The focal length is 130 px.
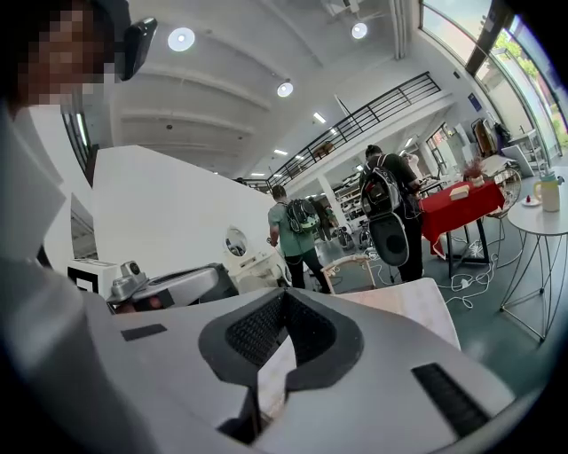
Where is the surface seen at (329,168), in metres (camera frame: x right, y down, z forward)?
(1.479, -1.856, 4.269)

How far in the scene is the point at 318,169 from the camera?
4.49 metres

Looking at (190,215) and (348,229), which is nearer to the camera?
(190,215)

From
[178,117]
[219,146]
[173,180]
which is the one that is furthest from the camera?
[219,146]

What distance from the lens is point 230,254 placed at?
94.25 inches

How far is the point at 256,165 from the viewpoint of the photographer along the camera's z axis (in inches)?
291.81

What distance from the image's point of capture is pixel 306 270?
2909mm

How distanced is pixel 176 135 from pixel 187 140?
556 millimetres

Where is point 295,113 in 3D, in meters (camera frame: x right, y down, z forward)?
(0.428, -4.718, 4.804)

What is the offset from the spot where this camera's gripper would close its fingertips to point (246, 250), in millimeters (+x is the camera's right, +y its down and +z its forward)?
(-796, 490, 2545)

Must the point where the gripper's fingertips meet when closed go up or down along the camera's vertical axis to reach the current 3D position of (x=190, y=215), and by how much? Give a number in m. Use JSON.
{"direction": "up", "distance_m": 0.193}

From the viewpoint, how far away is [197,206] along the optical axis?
2.26 m

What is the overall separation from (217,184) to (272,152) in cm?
545.4

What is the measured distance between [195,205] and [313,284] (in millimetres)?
2581

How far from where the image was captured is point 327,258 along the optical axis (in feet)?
10.47

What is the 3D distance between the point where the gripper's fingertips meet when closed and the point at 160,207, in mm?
2687

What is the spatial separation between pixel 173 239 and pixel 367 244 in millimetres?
3516

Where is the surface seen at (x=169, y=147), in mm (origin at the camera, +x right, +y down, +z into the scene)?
(-5024, -3307, 4325)

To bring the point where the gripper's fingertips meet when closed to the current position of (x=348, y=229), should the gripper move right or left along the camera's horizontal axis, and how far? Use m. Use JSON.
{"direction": "right", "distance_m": 1.997}

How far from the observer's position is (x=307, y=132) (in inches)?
248.79

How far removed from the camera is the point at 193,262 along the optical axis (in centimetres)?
190.7

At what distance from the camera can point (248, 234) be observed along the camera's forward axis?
2.84m

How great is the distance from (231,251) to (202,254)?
527 millimetres

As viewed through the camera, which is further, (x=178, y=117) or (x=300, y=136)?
(x=300, y=136)

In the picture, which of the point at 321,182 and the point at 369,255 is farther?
the point at 321,182

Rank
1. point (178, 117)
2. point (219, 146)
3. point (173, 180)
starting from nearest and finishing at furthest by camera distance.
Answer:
point (173, 180) → point (178, 117) → point (219, 146)

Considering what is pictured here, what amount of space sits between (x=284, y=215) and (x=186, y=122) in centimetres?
577.9
